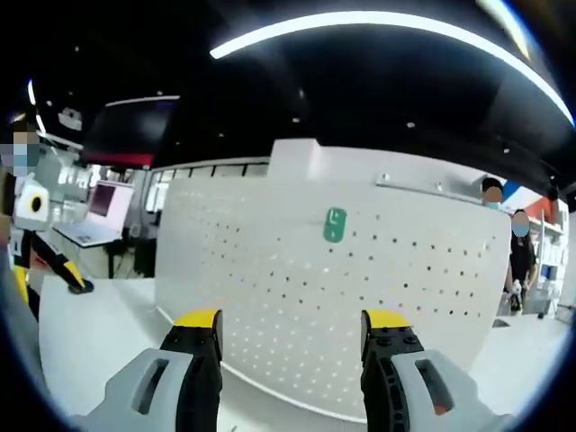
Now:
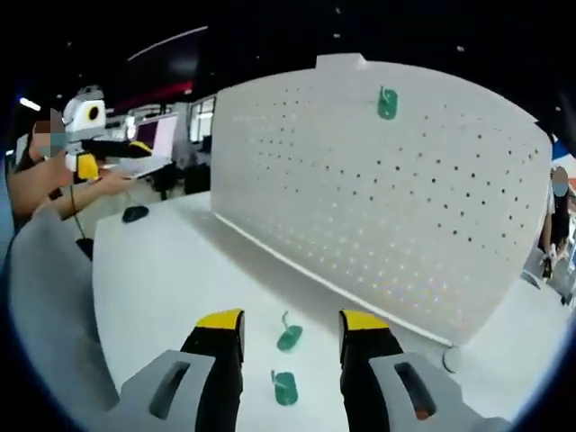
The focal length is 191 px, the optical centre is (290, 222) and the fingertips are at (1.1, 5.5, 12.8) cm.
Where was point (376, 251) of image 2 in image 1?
[326, 355]
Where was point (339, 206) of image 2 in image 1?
[286, 313]
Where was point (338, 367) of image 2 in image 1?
out of view
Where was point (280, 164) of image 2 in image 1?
[224, 271]
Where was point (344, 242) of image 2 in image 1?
[290, 348]
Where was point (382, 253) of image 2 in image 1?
[333, 357]
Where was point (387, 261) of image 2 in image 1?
[339, 364]
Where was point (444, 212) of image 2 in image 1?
[399, 310]
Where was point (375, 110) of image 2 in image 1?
[321, 231]
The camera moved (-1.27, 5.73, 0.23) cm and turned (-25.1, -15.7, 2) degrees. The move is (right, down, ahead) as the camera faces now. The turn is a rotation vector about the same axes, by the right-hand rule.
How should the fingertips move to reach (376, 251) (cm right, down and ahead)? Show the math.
Same point in image 1: (326, 355)
Lens distortion: too large to triangulate
Depth by eye ≈ 25.9 cm
Right of the camera ≈ 12.6 cm
Down from the camera ≈ 4.3 cm
Offset = (right, down, depth) - fingertips = (12.6, 4.3, 25.9) - (1.1, 5.5, 12.8) = (11.5, -1.2, 13.1) cm
Between the fingers? no
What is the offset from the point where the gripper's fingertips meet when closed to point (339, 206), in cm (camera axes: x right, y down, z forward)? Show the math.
Same point in image 1: (286, 313)
Lens distortion: too large to triangulate
Depth by eye ≈ 28.2 cm
Right of the camera ≈ 7.4 cm
Down from the camera ≈ -2.4 cm
Offset = (right, down, depth) - fingertips = (7.4, -2.4, 28.2) - (1.1, 5.5, 12.8) = (6.3, -7.9, 15.4) cm
Between the fingers? no
